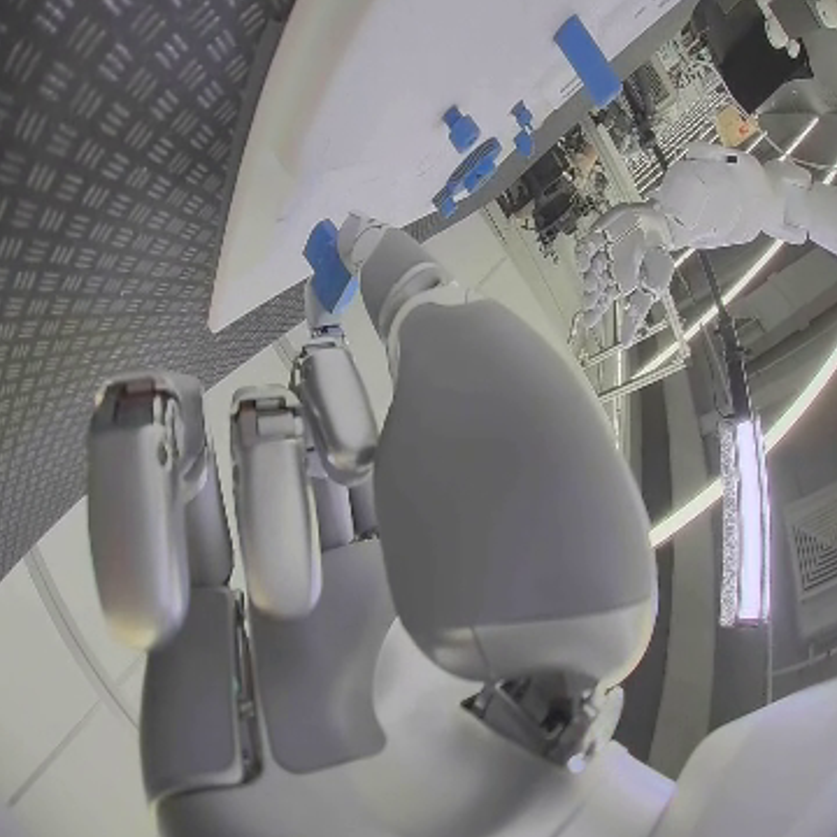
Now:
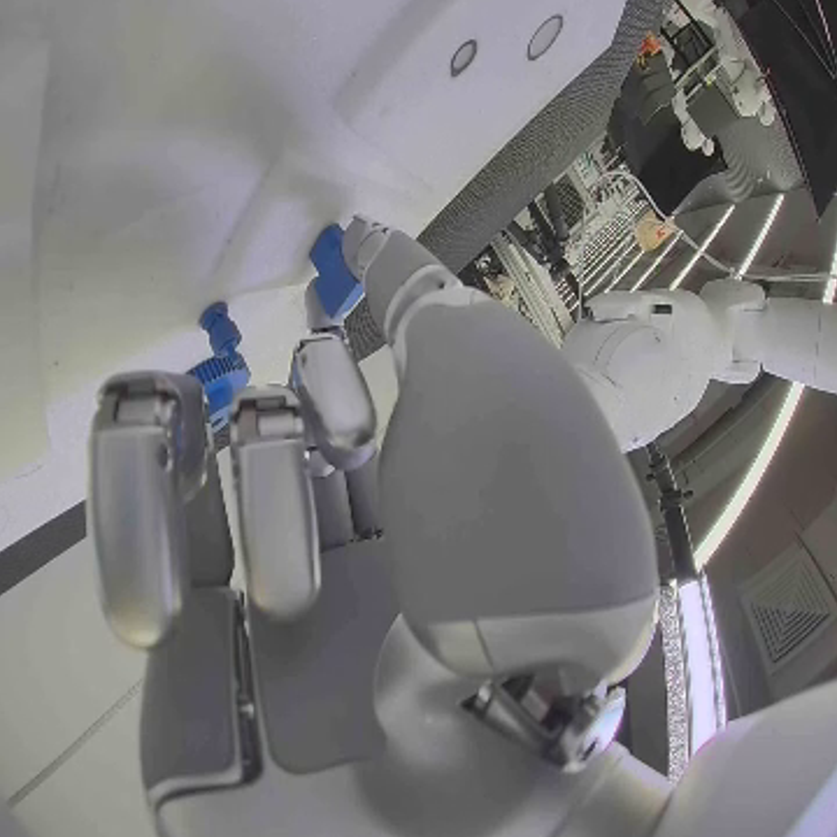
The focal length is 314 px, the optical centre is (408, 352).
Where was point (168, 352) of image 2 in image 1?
[491, 121]
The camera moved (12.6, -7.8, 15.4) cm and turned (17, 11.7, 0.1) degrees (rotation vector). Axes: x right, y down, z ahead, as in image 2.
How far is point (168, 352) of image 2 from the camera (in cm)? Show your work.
Match in image 1: (491, 121)
Lens distortion: too large to triangulate
Estimated depth ≈ 11.8 cm
